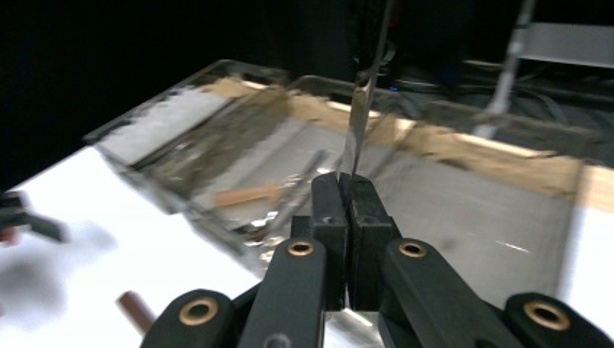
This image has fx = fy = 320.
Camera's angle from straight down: 47 deg
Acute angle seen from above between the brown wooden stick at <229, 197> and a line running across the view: 7 deg
